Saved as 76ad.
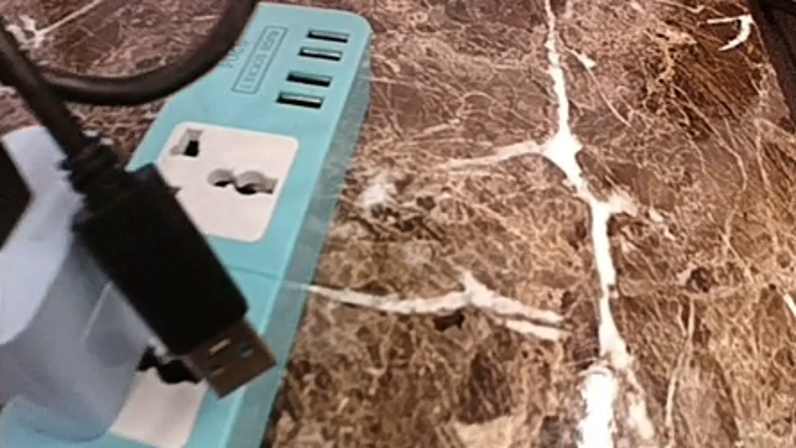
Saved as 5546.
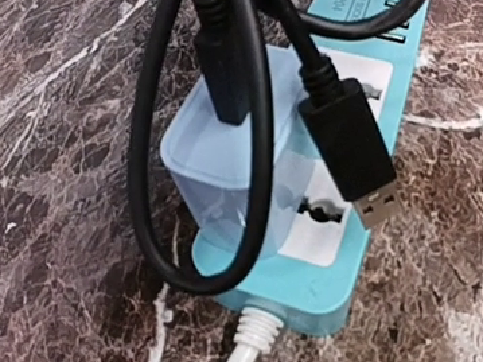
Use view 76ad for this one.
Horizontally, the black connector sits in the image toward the left.
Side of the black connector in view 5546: right.
